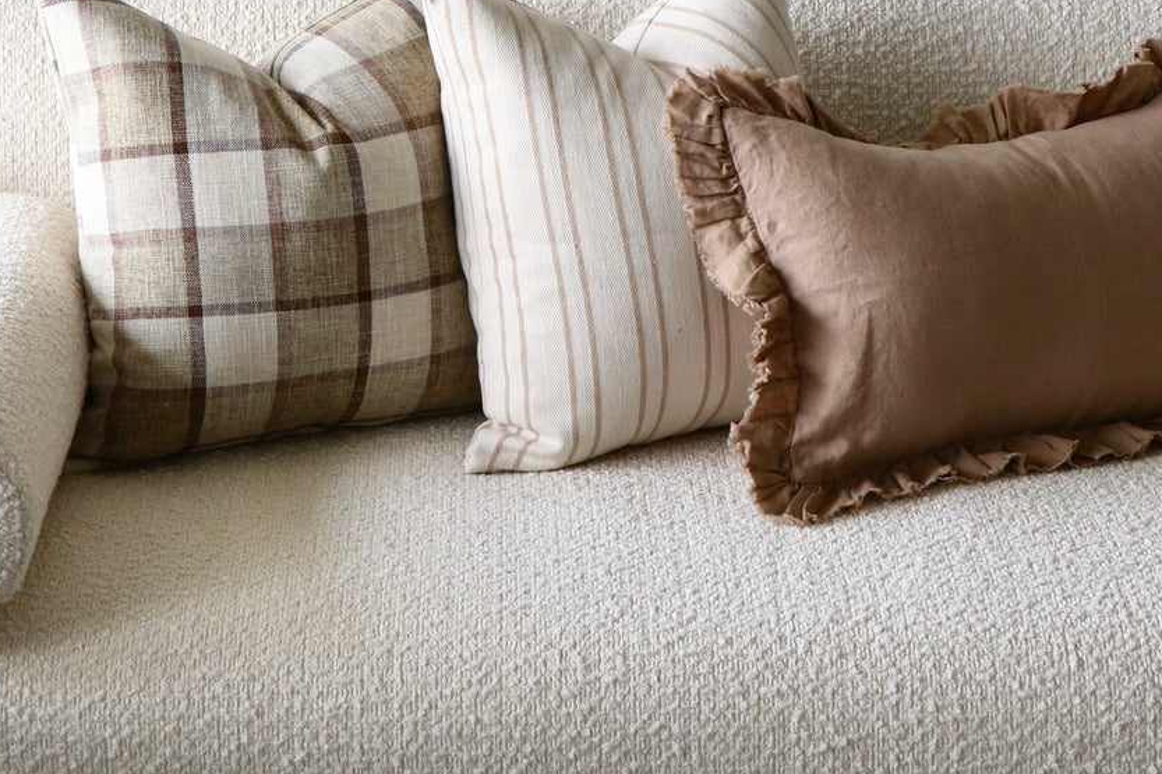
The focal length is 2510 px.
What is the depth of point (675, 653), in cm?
207.9
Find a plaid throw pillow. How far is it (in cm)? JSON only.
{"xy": [255, 225], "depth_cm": 235.9}
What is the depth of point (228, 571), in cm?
216.2
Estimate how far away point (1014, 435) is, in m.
2.37
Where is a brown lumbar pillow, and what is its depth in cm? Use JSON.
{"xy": [981, 283], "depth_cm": 230.3}
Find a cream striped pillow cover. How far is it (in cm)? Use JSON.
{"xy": [593, 208], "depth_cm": 235.1}
